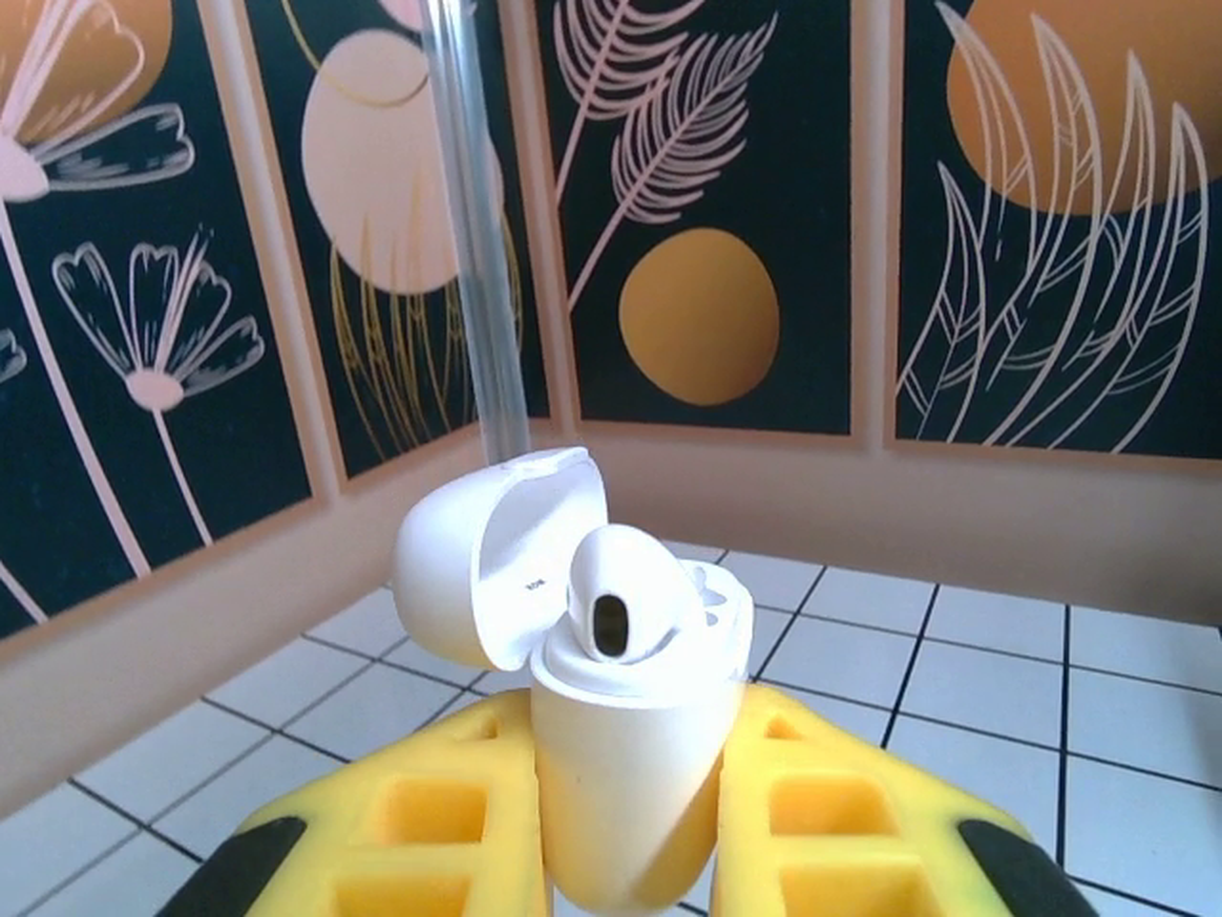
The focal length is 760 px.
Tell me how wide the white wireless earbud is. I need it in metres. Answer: It's about 0.013 meters across.
